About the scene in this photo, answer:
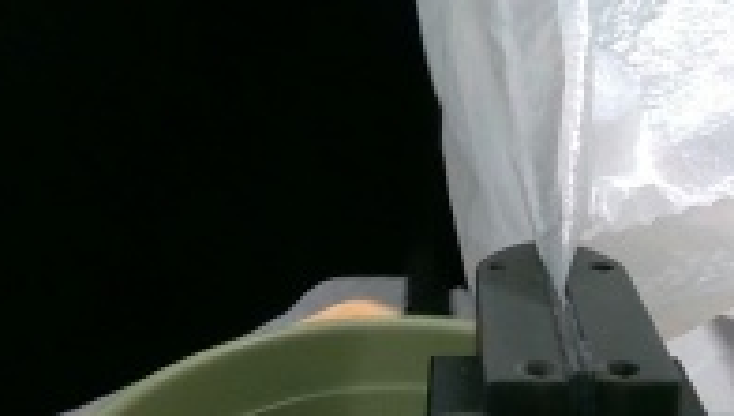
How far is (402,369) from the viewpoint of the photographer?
0.35 m

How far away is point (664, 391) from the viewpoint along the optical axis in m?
0.07

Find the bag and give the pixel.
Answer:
[728, 80]

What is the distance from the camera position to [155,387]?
308 mm

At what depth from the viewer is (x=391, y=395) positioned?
1.148ft

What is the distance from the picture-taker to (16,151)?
1.05 m

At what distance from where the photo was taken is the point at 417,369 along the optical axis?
0.35m

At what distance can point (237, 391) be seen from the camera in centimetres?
33.3
